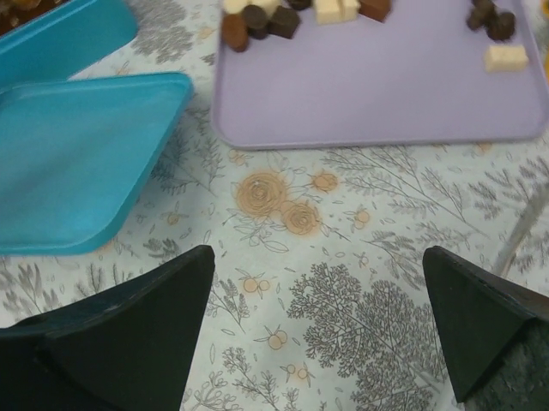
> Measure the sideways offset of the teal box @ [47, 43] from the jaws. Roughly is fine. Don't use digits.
ten inches to the left
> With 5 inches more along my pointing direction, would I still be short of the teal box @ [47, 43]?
yes
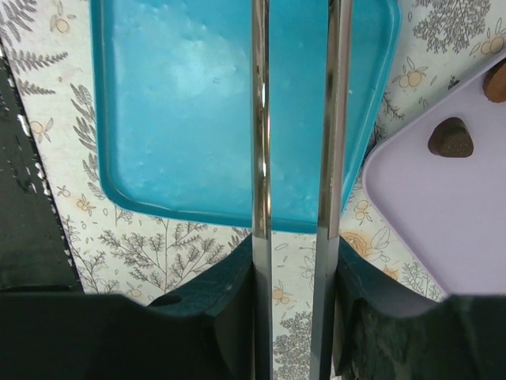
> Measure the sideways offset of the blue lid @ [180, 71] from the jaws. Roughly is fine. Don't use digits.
three inches to the left
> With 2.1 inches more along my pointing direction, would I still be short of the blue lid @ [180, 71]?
yes
